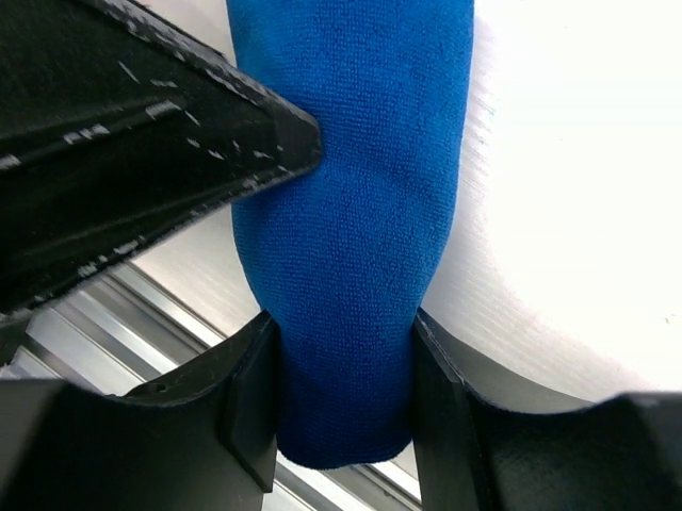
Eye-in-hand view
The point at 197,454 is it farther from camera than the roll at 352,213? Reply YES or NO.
NO
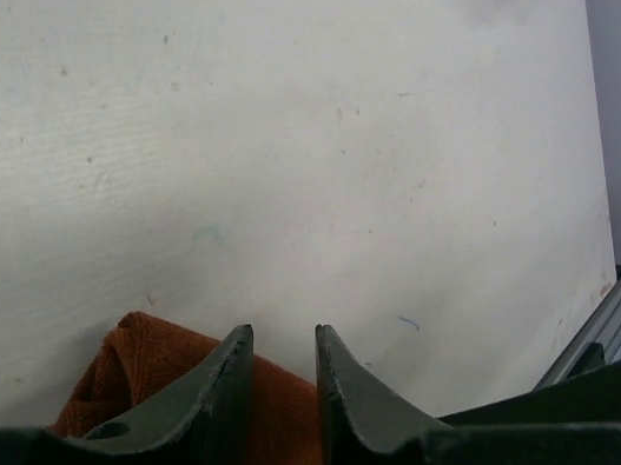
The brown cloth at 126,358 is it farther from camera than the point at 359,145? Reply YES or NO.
NO
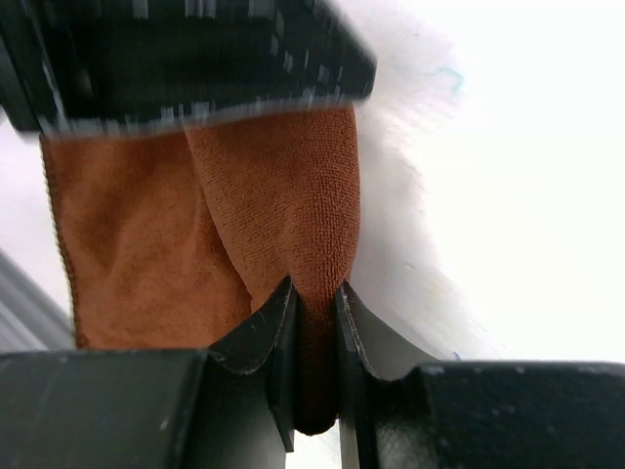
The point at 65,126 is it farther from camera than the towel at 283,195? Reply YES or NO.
NO
